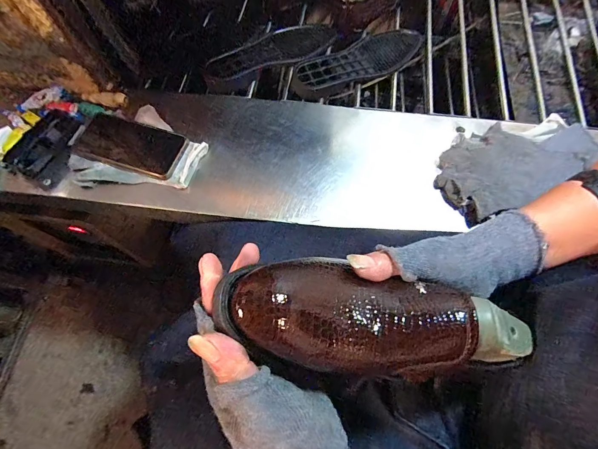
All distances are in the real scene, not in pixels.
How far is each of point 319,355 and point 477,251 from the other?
0.166 meters

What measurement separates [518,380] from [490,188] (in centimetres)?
26.4

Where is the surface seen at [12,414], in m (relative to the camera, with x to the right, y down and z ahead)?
(-0.838, 0.556, 0.948)

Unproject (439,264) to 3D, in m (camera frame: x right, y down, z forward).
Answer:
(0.117, 0.034, 0.272)

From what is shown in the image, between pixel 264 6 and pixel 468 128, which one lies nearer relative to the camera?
pixel 468 128

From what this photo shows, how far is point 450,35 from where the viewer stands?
0.846 metres

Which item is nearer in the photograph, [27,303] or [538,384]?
[538,384]

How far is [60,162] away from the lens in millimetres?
494

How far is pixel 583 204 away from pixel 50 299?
125.0 centimetres

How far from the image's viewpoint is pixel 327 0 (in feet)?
2.176

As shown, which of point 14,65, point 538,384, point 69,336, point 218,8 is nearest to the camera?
point 538,384

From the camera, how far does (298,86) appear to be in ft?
1.874

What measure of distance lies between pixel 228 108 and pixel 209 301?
16.28 inches

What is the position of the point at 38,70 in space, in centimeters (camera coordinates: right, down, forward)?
(-40.9, -24.2, 51.0)

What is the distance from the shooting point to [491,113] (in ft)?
3.032

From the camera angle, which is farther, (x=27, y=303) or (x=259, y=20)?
(x=27, y=303)

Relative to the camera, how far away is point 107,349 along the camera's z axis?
104.3 centimetres

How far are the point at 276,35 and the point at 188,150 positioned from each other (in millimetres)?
320

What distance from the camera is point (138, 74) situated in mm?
561

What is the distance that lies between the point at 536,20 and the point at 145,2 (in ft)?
2.829

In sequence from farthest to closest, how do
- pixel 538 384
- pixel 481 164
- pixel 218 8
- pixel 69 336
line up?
pixel 69 336 → pixel 218 8 → pixel 481 164 → pixel 538 384

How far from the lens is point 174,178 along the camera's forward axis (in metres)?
0.477

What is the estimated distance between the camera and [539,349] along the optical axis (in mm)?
266
